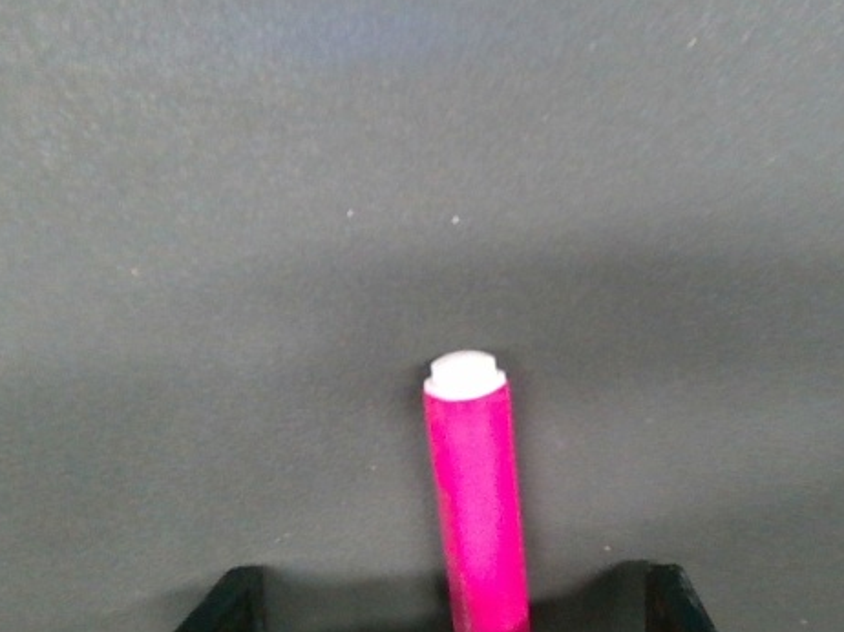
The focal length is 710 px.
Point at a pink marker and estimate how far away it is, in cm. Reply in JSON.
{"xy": [466, 389], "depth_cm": 13.1}
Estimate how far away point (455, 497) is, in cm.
13.5
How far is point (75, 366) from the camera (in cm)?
13.5
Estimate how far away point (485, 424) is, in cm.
13.1
